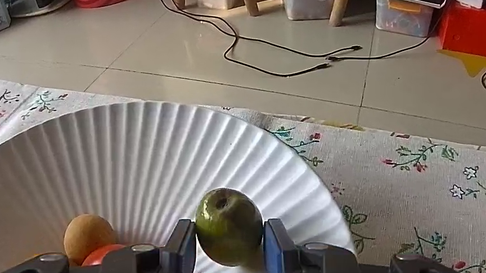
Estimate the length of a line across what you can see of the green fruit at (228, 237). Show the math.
True size ≈ 2.6 cm
Opposite edges: (228, 189), (228, 265)
Apparent size = 265 - 189 = 76 px
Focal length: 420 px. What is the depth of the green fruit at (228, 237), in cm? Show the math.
Distance = focal length × true size / apparent size = 420 × 2.6 / 76 = 14.4 cm
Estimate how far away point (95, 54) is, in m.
1.03
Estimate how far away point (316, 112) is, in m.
0.79
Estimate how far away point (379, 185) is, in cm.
21.8
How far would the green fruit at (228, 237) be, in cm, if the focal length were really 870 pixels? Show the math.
Distance = focal length × true size / apparent size = 870 × 2.6 / 76 = 29.8 cm
